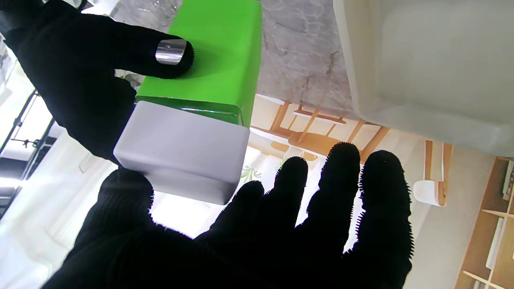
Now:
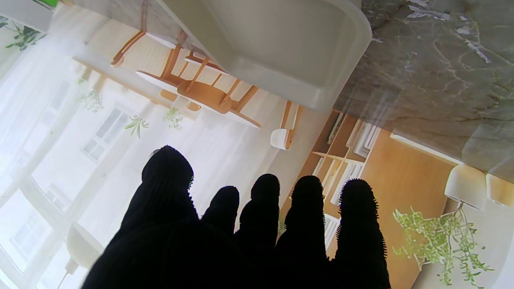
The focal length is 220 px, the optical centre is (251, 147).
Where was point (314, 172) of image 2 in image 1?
[495, 237]
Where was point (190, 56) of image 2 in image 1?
[299, 110]
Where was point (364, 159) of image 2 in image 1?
out of view
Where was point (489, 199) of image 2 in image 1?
out of view
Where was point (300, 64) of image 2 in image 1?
[487, 96]
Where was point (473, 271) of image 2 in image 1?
out of view
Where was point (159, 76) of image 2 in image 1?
[268, 129]
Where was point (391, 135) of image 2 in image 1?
out of view
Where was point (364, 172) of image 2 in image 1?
out of view
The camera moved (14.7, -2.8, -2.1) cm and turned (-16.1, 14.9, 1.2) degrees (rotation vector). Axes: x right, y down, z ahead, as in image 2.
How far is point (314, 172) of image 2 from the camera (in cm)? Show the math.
In image 1: (495, 237)
Lens distortion: too large to triangulate
Depth by eye ≈ 46.7 cm
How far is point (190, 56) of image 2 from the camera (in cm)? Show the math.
In image 1: (299, 110)
Lens distortion: small
Corrected for the turn = (299, 110) rotated by (16.1, -14.9, -1.2) degrees = (241, 42)
Shift in x = 241 − 190 = 51 px
Pixels from centre = 241 − 251 = -10 px
Depth = (focal length × move right − pixels from centre × move ahead) / shift = (220 × 14.7 − (-10) × (-2.1)) / 51 = (3234 − 21) / 51 = 3213 / 51 = 63.0 cm
